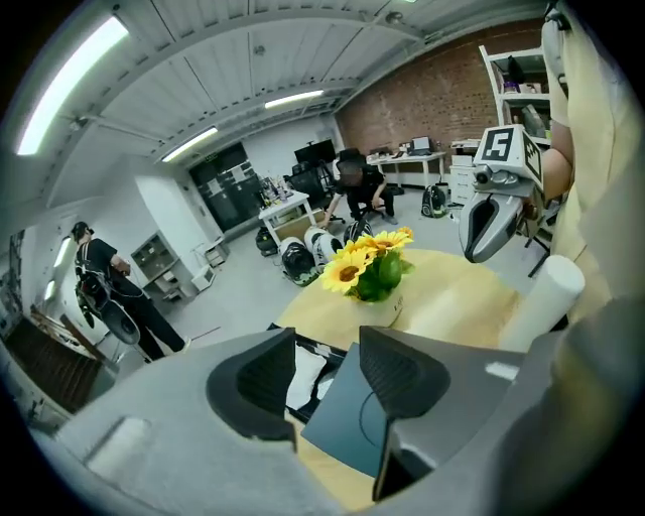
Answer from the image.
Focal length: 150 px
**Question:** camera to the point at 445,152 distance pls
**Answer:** 1.85 meters.

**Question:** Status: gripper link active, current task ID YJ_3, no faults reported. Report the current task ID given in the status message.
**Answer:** The current task ID is YJ_3.

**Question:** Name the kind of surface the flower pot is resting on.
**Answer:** A light wooden tabletop

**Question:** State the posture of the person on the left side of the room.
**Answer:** Standing upright

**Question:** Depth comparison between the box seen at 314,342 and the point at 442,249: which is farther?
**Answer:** The point at 442,249.

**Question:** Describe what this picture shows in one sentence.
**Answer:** A wide-angle view over a gripper's two dark fingers shows a round table with yellow artificial-looking flowers in a pot, with people and desks in a large room behind it.

